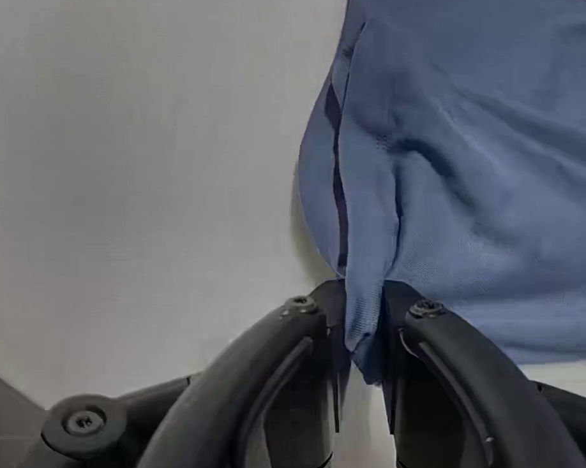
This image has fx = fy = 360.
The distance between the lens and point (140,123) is 19cm.
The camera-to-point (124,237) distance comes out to 17cm.
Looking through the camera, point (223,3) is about 21cm away.
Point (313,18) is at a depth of 20cm.
